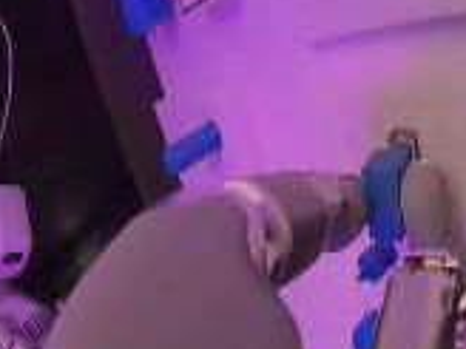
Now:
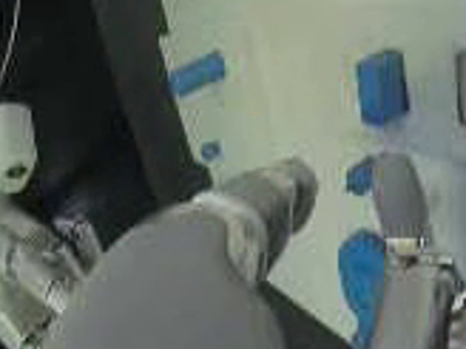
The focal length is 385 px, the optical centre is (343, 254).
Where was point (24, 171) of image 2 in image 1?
[20, 256]
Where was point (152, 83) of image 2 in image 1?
[150, 151]
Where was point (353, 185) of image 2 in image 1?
[366, 272]
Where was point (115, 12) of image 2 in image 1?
[110, 75]
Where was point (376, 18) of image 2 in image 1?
[384, 92]
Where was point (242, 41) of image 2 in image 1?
[238, 113]
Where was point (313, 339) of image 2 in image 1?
out of view
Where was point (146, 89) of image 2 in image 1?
[145, 153]
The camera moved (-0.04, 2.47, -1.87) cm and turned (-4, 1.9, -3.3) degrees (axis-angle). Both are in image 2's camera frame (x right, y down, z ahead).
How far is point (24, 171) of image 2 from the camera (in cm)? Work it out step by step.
In image 1: (20, 256)
Lens distortion: too large to triangulate
Estimated depth ≈ 24.5 cm
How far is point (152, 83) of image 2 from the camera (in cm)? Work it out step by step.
In image 1: (150, 151)
Lens distortion: too large to triangulate
Estimated depth ≈ 41.4 cm
